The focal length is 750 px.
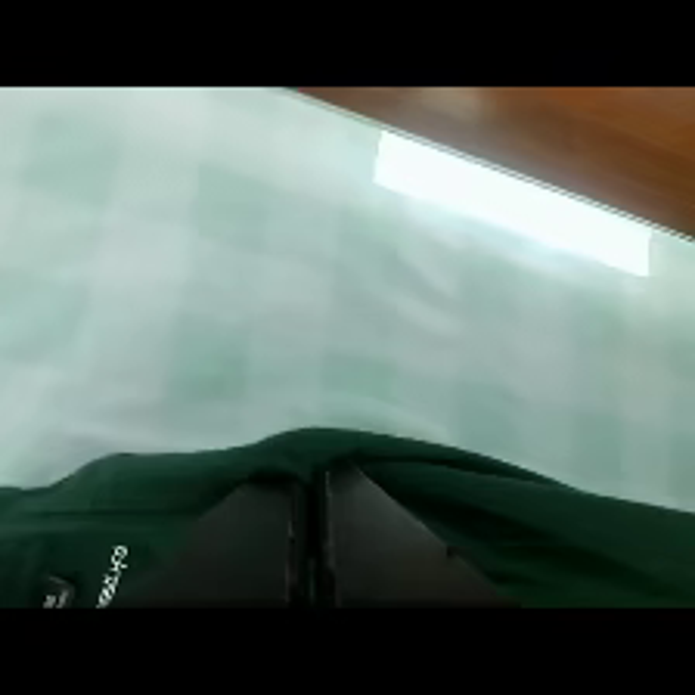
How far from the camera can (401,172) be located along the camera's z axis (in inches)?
16.57

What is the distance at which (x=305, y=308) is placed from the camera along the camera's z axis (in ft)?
1.23

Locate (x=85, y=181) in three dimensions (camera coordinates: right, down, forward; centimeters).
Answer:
(-11.2, -8.4, 35.1)

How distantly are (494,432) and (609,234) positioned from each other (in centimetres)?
16.3

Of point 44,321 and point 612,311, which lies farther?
point 612,311

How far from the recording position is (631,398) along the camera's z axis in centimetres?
44.3

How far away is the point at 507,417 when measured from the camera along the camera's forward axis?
40.6cm

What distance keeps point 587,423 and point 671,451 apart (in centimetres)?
6.2

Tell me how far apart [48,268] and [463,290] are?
0.22 m

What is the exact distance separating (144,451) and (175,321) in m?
0.06

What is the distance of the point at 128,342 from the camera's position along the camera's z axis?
0.34 m

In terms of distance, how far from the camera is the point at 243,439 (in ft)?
1.14

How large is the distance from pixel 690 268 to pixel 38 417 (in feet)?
1.35

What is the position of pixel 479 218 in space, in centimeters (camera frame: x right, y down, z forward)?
(9.0, -8.2, 43.2)

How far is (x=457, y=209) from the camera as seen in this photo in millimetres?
428

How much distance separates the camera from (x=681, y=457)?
44.6 cm

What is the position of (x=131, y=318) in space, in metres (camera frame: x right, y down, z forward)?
(-0.088, -0.019, 0.342)

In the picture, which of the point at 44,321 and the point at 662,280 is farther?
the point at 662,280

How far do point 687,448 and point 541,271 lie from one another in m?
0.14

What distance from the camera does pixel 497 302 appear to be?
42.3cm
